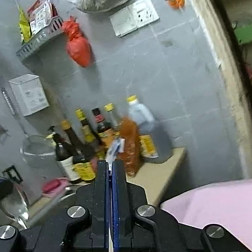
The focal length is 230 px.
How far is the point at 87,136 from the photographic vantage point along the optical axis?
2.980 feet

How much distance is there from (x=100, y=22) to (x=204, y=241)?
82.3cm

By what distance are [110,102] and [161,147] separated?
0.284 meters

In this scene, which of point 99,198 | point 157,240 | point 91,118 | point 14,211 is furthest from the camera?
point 91,118

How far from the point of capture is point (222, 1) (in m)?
1.547

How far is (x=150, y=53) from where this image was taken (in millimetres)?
733

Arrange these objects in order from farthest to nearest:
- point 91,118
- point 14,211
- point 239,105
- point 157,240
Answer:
point 91,118, point 239,105, point 14,211, point 157,240

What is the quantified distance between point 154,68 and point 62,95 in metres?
0.491

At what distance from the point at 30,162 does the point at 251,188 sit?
0.819m

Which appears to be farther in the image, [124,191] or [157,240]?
[124,191]

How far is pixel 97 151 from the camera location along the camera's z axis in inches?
35.99

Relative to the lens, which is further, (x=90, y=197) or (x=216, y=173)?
(x=216, y=173)

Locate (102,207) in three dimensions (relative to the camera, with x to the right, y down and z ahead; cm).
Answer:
(-0.9, 3.3, 8.7)

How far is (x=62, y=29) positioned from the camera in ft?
2.575

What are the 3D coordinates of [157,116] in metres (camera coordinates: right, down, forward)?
(0.116, -0.033, 0.835)

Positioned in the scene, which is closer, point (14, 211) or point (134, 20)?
point (14, 211)

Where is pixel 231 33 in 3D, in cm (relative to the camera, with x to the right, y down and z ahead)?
(73.8, -61.2, 134.1)

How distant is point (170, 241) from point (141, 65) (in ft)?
2.457

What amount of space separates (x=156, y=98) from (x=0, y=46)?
70.5 centimetres

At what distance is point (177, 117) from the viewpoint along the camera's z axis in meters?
0.796

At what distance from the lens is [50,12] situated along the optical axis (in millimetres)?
790

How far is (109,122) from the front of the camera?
0.934 m

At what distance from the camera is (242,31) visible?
4.838ft
